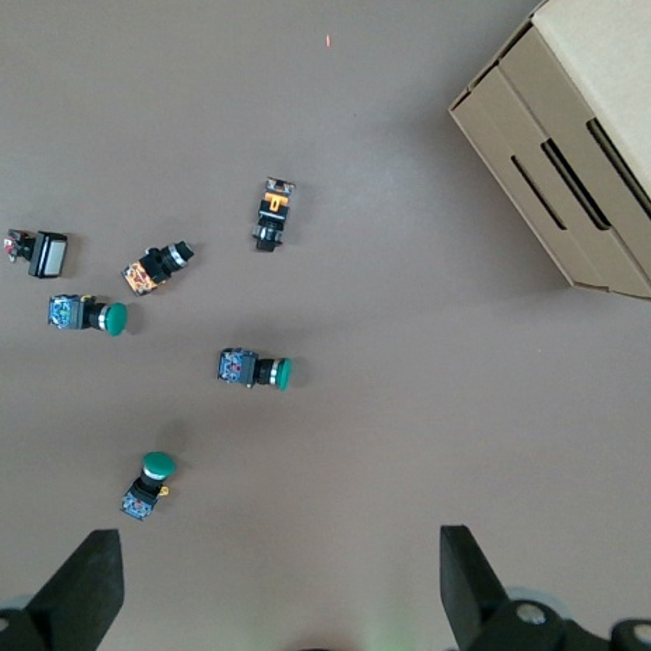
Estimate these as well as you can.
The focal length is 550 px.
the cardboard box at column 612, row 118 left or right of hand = right
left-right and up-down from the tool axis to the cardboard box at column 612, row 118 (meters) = right by 0.201 / up by 0.178
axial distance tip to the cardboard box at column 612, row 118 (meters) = 0.199
